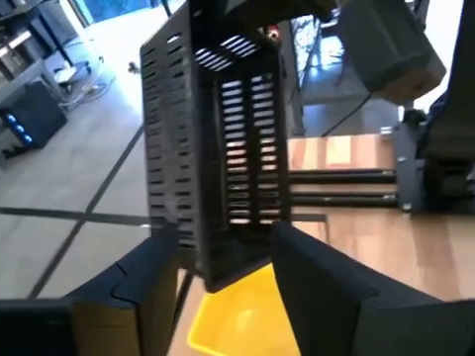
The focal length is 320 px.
**Question:** Sanity check: how long is the black basket located at <216, 143> really? [cm]
**Answer:** The real-world length of the black basket located at <216, 143> comes to approximately 15.1 centimeters.

